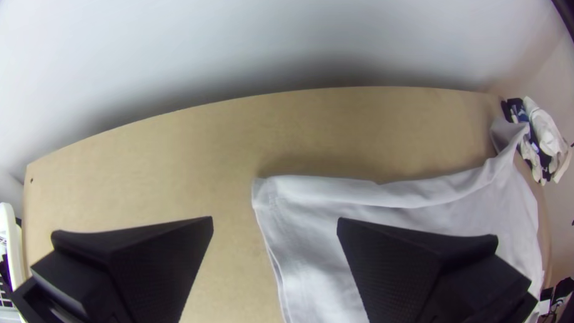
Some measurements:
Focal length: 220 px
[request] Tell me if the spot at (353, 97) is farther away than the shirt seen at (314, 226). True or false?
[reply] True.
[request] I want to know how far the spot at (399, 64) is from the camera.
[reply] 36.7 centimeters.
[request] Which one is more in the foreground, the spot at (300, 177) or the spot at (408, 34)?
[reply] The spot at (300, 177).
